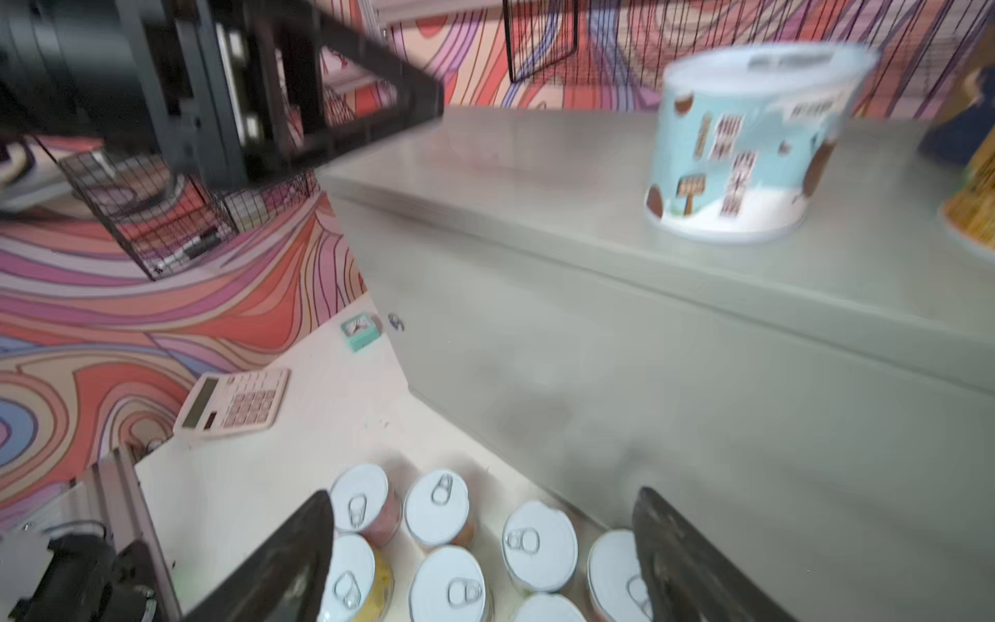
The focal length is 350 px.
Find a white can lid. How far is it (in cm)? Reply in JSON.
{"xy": [540, 536], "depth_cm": 34.7}
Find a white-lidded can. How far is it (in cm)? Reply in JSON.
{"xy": [440, 523], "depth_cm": 37.0}
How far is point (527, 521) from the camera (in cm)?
35.9
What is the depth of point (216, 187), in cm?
12.2
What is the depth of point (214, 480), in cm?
52.1
